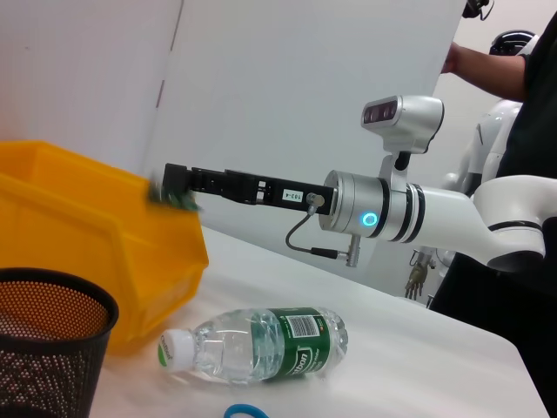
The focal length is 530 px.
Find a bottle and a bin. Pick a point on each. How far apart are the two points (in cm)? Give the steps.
Bottle: at (261, 344), depth ≈ 44.0 cm
Bin: at (97, 244), depth ≈ 40.9 cm
Offset in the image plane ≈ 15.2 cm
Depth offset = 44.0 − 40.9 = 3.1 cm
Distance = √(offset in the image plane² + depth offset²) = √(15.2² + 3.1²) = 15.5 cm
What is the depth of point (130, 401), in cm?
39.4
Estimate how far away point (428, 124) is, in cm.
47.4
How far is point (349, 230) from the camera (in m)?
0.521
